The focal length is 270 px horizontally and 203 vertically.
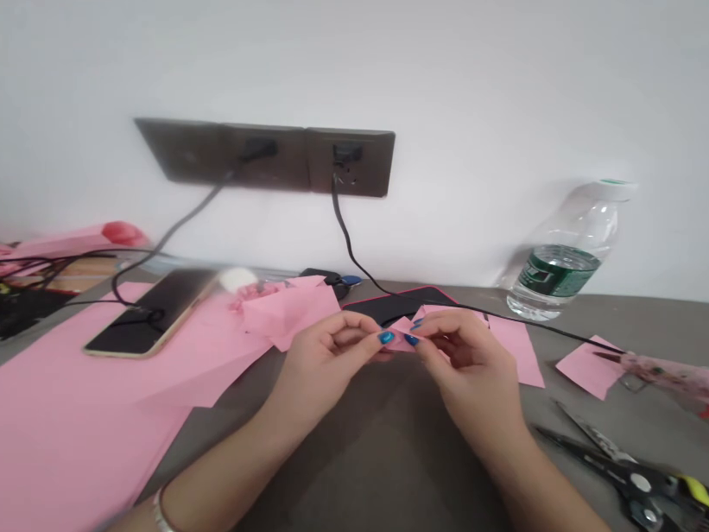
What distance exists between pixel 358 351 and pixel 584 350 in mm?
260

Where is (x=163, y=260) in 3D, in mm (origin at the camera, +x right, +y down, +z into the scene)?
(-296, -12, 426)

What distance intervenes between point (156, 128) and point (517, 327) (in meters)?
0.486

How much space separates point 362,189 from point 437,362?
0.224 metres

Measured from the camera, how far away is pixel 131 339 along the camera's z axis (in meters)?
0.364

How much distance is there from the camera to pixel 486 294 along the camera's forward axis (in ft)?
1.289

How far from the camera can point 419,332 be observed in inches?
9.13

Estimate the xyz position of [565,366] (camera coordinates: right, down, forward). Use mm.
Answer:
(210, 131, 275)

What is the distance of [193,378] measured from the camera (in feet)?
0.903

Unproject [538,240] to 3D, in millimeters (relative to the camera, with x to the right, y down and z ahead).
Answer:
(209, -40, 298)

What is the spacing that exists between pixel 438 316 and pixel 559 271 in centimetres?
15.7

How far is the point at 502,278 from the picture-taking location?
15.26 inches

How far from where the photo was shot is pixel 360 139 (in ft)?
0.758

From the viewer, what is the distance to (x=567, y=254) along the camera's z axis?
295mm

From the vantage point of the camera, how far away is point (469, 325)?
0.216 meters

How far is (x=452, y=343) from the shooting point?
0.837 feet
